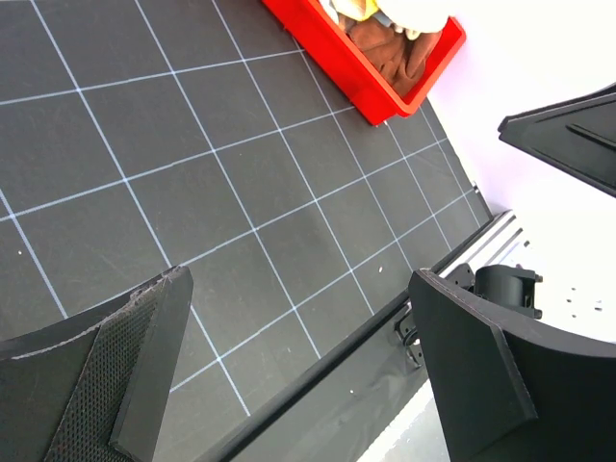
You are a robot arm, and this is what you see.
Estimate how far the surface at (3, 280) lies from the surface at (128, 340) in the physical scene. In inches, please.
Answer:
Roughly 12.6 inches in a straight line.
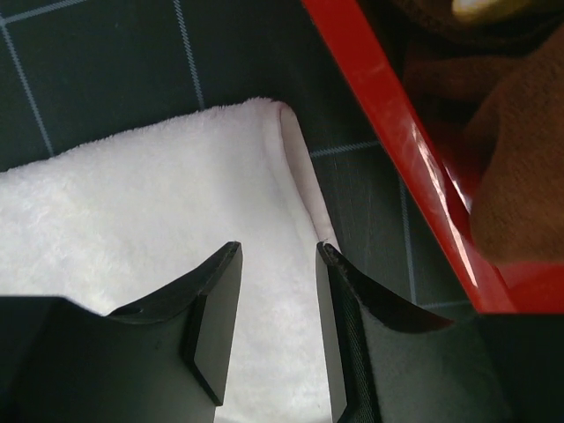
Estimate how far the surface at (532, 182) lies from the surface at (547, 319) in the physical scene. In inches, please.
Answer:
Roughly 2.6 inches in a straight line.
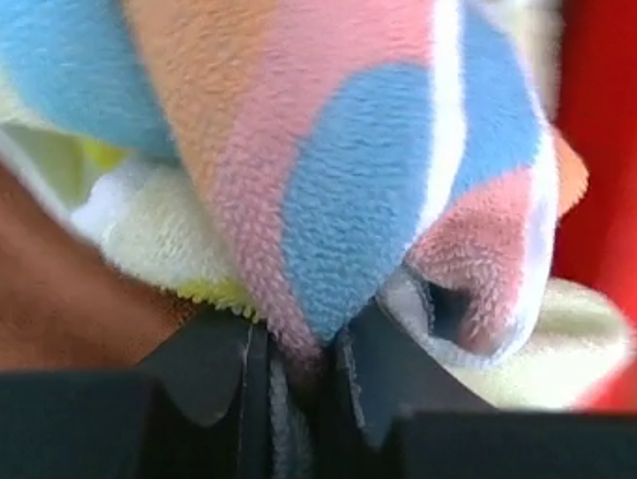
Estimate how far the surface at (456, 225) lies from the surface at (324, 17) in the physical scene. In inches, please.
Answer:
Roughly 1.3 inches in a straight line.
